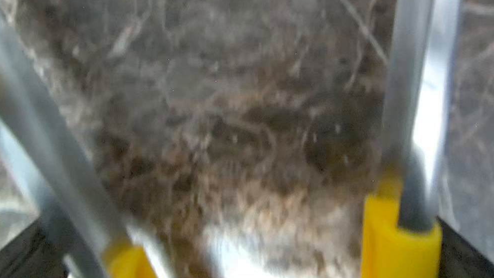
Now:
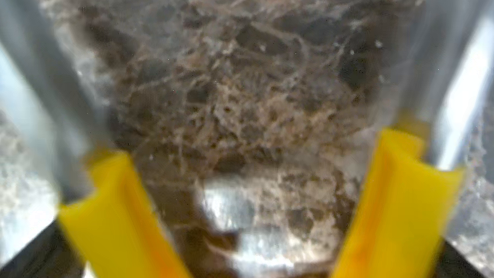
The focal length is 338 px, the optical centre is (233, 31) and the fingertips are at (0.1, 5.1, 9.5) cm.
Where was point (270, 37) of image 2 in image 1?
[240, 129]
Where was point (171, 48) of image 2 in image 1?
[156, 146]
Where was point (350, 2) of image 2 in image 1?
[306, 93]
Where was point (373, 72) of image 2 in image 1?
[337, 154]
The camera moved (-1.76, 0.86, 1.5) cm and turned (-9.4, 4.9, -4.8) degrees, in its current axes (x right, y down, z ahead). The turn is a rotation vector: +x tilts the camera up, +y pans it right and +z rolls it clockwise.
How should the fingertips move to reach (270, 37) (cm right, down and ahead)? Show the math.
In image 1: (240, 129)
Lens distortion: small
Without the rotation = (240, 129) rotated by (9.4, -4.9, 4.8) degrees = (206, 70)
Shift in x = 206 - 270 = -64 px
Pixels from centre = 206 - 233 = -27 px
Depth = (focal length × move right - pixels from centre × move ahead) / shift = (338 × (-1.76) - (-27) × 1.5) / (-64) = (-594.88 - (-40.5)) / (-64) = -554.38 / (-64) = 8.7 cm
Right of the camera = (x - centre x) × depth / focal length = (270 - 233) × 8.7 / 338 = 1.0 cm
Down from the camera = (y - centre y) × depth / focal length = (37 - 31) × 8.7 / 338 = 0.2 cm
Offset = (right, down, depth) - fingertips = (1.0, 0.2, 8.7) - (0.1, 5.1, 9.5) = (0.9, -4.9, -0.8) cm
Would closing now pinch that exact spot? no
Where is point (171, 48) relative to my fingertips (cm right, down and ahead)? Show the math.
In image 1: (156, 146)
Lens distortion: small
Without the rotation = (156, 146) rotated by (9.4, -4.9, 4.8) degrees = (122, 81)
Shift in x = 122 - 171 = -49 px
Pixels from centre = 122 - 233 = -111 px
Depth = (focal length × move right - pixels from centre × move ahead) / shift = (338 × (-1.76) - (-111) × 1.5) / (-49) = (-594.88 - (-166.5)) / (-49) = -428.38 / (-49) = 8.7 cm
Right of the camera = (x - centre x) × depth / focal length = (171 - 233) × 8.7 / 338 = -1.6 cm
Down from the camera = (y - centre y) × depth / focal length = (48 - 31) × 8.7 / 338 = 0.4 cm
Offset = (right, down, depth) - fingertips = (-1.6, 0.4, 8.7) - (0.1, 5.1, 9.5) = (-1.7, -4.7, -0.8) cm
Would closing now pinch that exact spot? no
